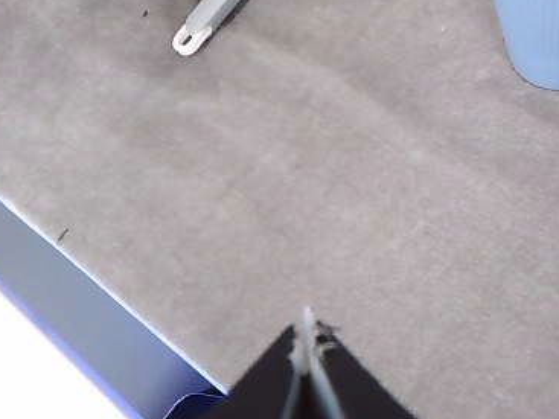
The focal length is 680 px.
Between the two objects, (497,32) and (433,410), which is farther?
(497,32)

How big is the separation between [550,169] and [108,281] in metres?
0.249

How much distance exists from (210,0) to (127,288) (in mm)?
190

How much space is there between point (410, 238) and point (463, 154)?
5.4 cm

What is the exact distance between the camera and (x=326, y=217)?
0.372 m

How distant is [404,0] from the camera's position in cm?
40.5

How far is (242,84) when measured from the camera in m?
0.419

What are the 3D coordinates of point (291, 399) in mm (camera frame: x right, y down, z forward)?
(2, 29, 105)

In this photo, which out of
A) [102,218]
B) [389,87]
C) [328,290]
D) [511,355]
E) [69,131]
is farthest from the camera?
[69,131]

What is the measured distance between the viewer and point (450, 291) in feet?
1.109

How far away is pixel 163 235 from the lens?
39.9cm

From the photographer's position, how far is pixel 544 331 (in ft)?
1.045

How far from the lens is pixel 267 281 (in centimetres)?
36.9

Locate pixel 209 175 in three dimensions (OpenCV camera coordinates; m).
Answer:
(-0.041, -0.020, 0.403)

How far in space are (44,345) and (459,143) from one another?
255mm

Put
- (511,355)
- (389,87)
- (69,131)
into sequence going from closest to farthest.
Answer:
(511,355), (389,87), (69,131)

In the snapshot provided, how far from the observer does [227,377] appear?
357 mm

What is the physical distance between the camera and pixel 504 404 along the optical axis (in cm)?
31.3

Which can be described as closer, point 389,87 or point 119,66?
point 389,87

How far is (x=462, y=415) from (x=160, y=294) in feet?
0.567

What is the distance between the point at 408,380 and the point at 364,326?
1.33 inches

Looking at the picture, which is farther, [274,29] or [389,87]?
[274,29]

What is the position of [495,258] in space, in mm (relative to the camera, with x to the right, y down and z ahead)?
(107, 24, 337)
